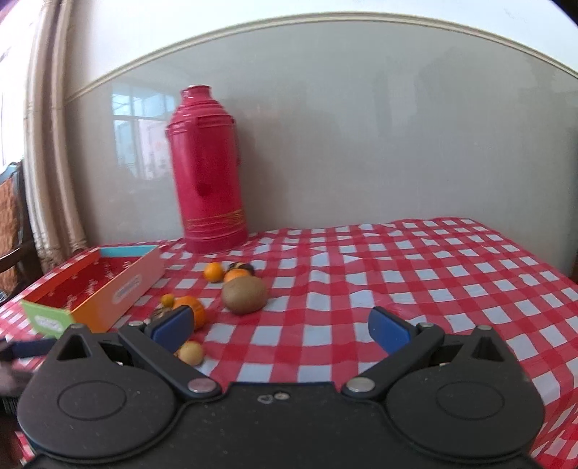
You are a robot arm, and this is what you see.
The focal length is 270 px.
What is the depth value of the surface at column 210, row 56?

56.1 centimeters

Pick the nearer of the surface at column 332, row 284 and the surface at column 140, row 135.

the surface at column 332, row 284

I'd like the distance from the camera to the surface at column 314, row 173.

63.3 centimeters

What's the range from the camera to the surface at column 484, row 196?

57.8 centimeters

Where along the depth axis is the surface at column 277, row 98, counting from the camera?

58.4 centimeters

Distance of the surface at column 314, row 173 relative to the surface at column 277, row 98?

21.0 centimeters

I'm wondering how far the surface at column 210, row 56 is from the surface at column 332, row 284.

63.5 centimeters

